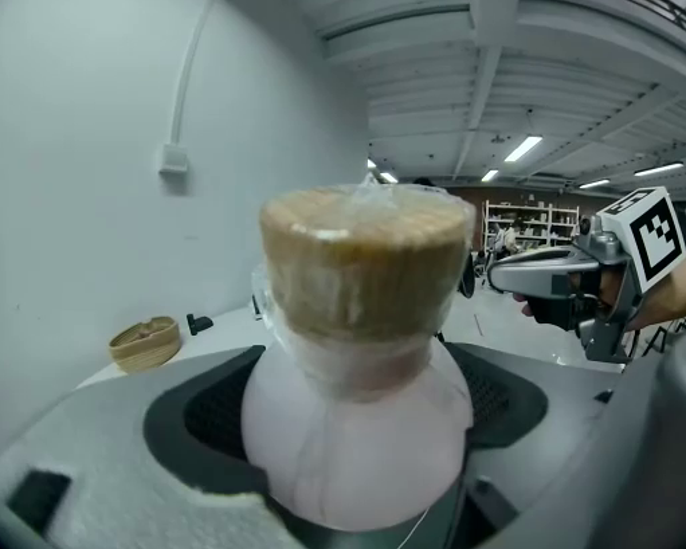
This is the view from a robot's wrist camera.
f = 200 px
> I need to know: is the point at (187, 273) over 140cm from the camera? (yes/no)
No
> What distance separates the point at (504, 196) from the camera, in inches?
Approx. 182.1in
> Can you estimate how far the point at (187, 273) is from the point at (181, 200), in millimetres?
Approx. 256mm
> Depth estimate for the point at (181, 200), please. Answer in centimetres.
Approx. 57.3cm
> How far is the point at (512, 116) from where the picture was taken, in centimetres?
Approx. 174.0cm
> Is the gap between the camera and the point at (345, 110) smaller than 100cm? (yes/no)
No
